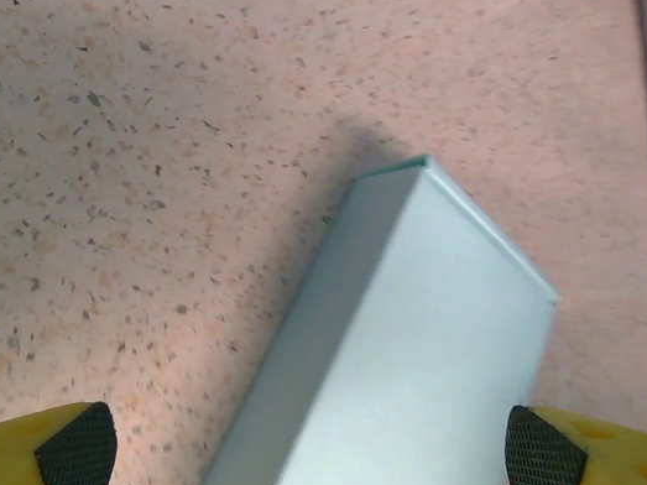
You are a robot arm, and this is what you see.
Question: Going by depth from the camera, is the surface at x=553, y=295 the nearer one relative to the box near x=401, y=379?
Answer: nope

